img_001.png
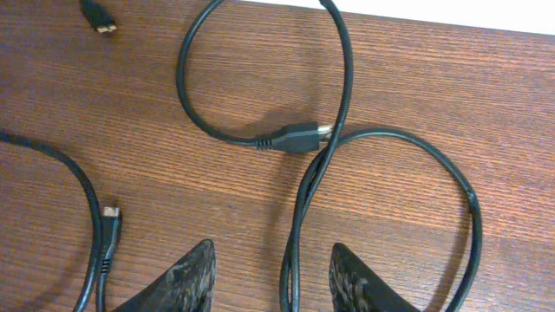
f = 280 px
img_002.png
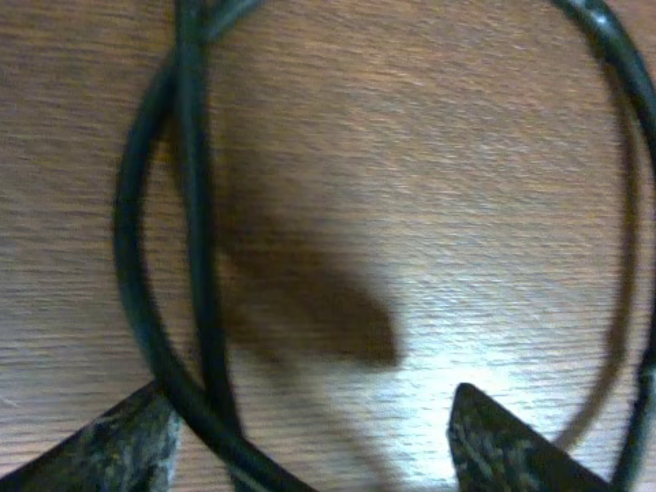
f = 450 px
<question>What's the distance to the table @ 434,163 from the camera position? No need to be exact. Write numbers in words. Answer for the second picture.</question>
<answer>Ten centimetres.</answer>
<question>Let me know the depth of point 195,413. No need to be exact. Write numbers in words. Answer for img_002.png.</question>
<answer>Nine centimetres.</answer>
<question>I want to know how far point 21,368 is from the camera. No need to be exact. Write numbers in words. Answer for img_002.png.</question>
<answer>Nine centimetres.</answer>
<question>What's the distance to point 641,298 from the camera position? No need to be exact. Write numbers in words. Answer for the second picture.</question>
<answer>Twelve centimetres.</answer>
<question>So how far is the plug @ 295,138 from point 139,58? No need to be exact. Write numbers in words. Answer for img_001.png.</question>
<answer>Fourteen centimetres.</answer>
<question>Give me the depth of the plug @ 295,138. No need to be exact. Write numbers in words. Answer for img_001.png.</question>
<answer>Nineteen centimetres.</answer>
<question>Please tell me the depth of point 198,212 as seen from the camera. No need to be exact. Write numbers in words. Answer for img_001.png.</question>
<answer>Twenty centimetres.</answer>
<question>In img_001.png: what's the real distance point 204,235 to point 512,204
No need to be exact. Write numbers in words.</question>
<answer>Twenty-two centimetres.</answer>
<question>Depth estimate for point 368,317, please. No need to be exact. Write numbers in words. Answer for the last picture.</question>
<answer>Eleven centimetres.</answer>
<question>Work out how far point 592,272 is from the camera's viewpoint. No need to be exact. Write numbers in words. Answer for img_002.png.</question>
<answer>Twelve centimetres.</answer>
